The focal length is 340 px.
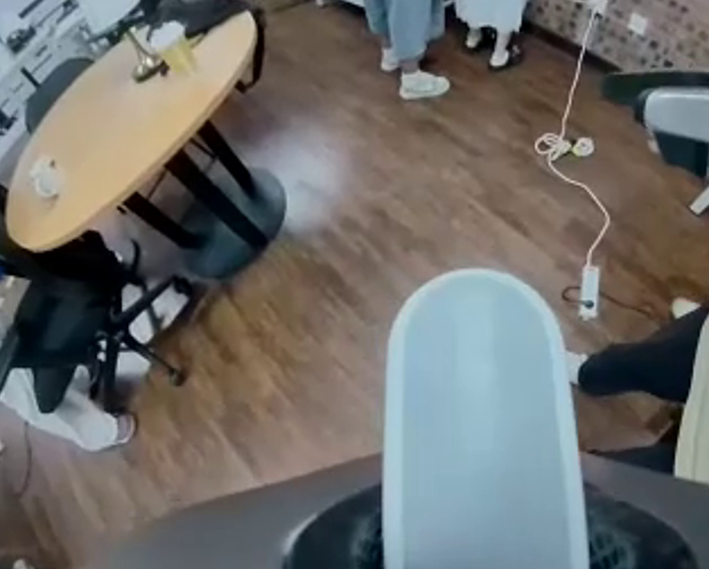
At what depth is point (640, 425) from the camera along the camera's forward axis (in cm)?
84.2

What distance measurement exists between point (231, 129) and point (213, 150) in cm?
48.4

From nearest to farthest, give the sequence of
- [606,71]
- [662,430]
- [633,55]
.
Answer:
[662,430], [633,55], [606,71]

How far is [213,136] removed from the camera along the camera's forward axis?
1414 millimetres

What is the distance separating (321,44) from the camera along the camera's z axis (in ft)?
6.537

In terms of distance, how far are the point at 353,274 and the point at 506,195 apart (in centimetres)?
70.4

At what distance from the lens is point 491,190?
130.0cm

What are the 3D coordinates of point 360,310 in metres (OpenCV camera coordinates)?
(0.019, 0.095, 1.274)

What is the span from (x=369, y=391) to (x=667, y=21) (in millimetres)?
2120

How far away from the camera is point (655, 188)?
108.3 centimetres

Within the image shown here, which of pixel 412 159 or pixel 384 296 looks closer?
pixel 384 296

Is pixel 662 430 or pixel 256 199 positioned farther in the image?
pixel 256 199

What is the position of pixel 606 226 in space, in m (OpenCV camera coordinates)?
(0.992, -0.237, 1.101)

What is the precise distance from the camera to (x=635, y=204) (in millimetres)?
1091

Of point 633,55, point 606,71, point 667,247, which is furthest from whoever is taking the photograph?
point 606,71

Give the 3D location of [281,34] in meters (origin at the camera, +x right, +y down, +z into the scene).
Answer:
(-0.618, -1.710, 2.164)

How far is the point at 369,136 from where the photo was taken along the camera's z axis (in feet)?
5.167

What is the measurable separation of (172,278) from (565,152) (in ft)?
5.884

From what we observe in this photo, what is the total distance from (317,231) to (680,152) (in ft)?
4.405

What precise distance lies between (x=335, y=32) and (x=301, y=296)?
5.945ft

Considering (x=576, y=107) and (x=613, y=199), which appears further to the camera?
(x=576, y=107)

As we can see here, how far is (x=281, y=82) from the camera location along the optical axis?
1921 mm

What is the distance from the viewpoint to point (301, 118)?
5.712 feet
